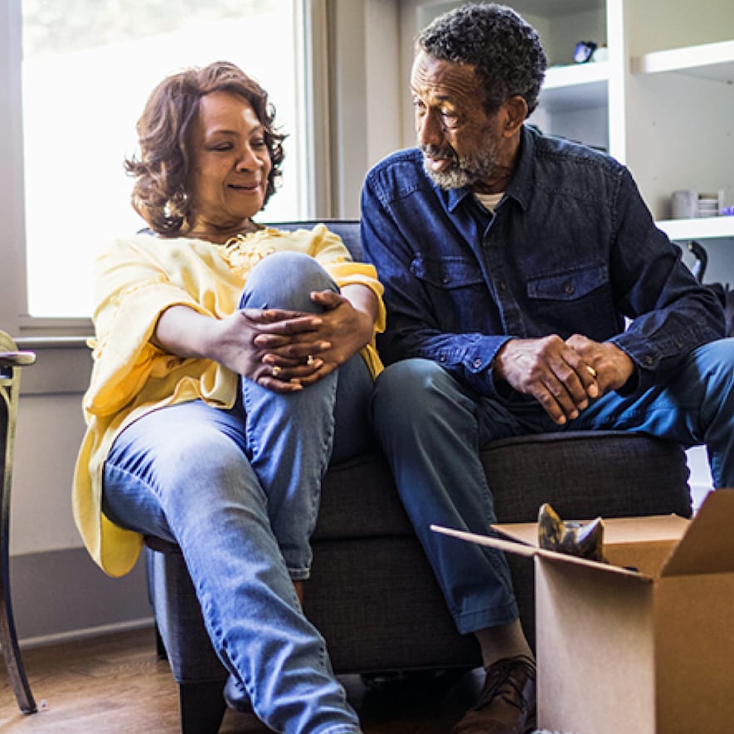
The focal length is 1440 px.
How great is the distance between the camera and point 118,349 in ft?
6.84

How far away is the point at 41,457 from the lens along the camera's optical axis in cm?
294

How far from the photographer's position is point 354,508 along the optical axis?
6.82 feet

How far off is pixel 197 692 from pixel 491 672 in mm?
425

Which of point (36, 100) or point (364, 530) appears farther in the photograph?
point (36, 100)

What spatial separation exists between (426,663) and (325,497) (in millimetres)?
283

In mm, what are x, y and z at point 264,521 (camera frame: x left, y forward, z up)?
(128, 1802, -193)

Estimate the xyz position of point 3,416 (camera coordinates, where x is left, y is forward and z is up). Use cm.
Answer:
(60, 239, -8)

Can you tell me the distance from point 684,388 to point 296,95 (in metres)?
1.76

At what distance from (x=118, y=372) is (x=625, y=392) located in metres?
0.77

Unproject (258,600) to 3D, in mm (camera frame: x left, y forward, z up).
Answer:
(127, 1685, -274)

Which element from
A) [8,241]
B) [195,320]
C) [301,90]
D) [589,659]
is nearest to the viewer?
[589,659]

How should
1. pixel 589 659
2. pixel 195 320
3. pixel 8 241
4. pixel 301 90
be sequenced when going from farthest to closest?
pixel 301 90 > pixel 8 241 > pixel 195 320 > pixel 589 659

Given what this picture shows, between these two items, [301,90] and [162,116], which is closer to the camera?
[162,116]

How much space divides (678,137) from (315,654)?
2176mm

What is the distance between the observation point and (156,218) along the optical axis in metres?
2.38

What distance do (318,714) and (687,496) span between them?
2.83 feet

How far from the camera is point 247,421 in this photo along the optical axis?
6.42 ft

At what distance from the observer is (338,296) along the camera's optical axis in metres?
2.02

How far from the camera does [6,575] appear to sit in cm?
244

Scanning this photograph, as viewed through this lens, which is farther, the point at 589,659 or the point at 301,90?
the point at 301,90

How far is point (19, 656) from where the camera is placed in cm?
238

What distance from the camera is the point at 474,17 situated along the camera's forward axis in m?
2.38
